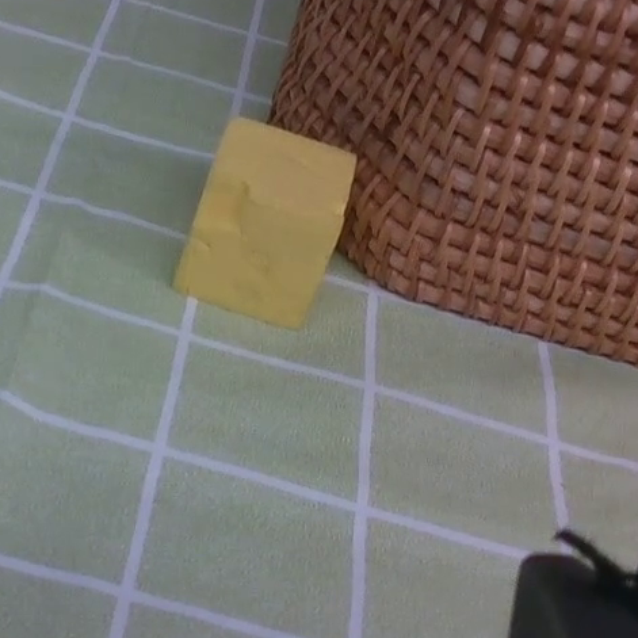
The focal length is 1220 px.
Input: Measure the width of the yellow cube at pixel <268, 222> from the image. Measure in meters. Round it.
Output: It's about 0.03 meters across.
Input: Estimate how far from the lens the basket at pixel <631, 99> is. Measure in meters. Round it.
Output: Its depth is about 0.28 meters.
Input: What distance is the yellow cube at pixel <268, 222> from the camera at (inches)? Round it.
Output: 12 inches, roughly.
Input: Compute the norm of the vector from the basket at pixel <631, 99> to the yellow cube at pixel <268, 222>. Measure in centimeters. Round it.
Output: It's about 9 centimeters.
